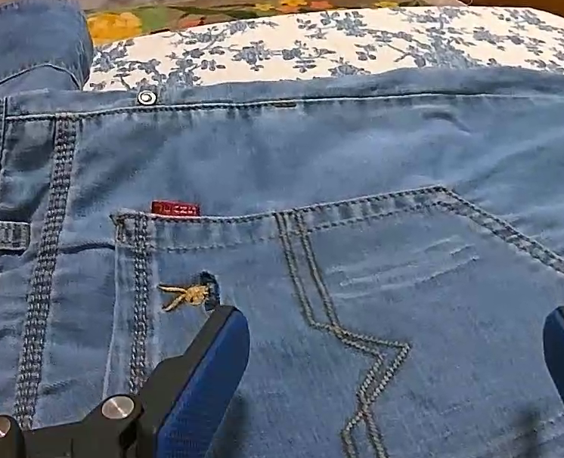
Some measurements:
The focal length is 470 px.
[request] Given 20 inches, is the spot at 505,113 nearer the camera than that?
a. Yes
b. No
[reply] a
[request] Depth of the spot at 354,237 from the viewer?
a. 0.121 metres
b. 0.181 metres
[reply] b
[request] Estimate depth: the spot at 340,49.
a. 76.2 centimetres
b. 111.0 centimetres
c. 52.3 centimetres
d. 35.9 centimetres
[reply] d
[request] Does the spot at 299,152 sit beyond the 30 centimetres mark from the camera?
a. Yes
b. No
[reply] b
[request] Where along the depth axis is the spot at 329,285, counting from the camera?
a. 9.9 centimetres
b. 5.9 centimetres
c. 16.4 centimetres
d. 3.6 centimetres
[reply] c
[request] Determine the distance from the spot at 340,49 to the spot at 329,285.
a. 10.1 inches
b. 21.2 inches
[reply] a
